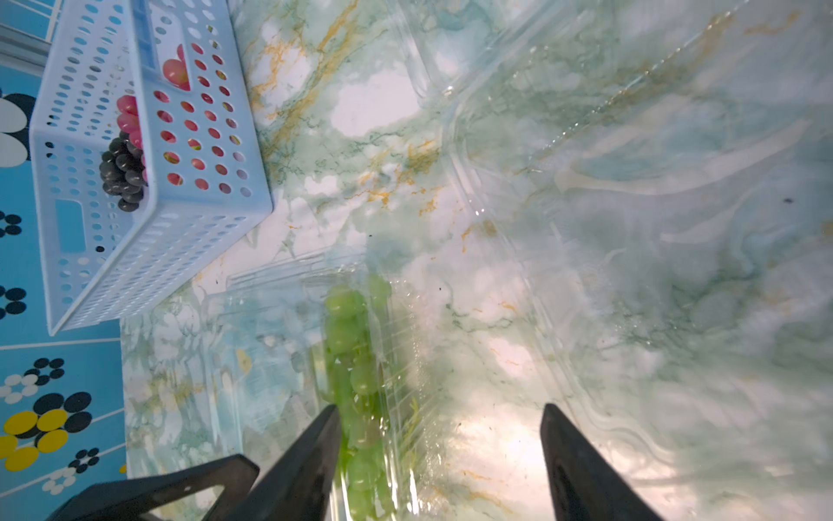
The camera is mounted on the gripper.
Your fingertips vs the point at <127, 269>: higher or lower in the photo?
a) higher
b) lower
b) lower
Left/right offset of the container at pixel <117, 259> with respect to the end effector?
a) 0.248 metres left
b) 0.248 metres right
a) 0.248 metres left
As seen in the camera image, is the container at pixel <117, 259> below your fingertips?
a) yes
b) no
b) no
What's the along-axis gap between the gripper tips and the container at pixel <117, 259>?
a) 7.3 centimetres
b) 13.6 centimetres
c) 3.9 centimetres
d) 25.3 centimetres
b) 13.6 centimetres
